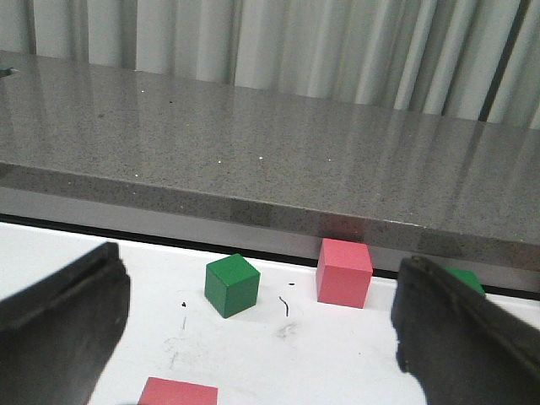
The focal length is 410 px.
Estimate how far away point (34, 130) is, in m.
0.682
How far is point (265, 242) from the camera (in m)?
0.594
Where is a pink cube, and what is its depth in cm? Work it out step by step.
Pixel: (343, 269)
Endpoints: (339, 304), (349, 242)
Apparent size = √((349 - 339)² + (304 - 242)²) = 63 px
True size ≈ 8.1 cm
Depth = focal length × true size / apparent size = 410 × 8.1 / 63 = 52.7 cm
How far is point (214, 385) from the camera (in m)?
0.411
